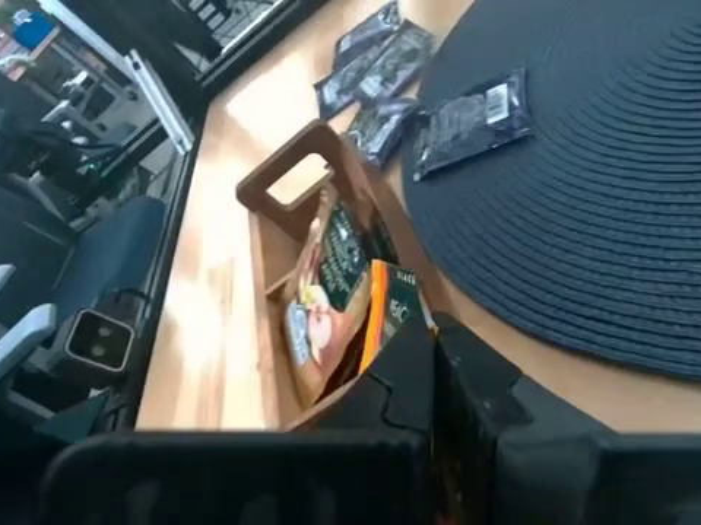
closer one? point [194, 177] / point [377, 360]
point [377, 360]
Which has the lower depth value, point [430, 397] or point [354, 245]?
point [430, 397]
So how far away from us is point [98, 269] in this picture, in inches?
62.1
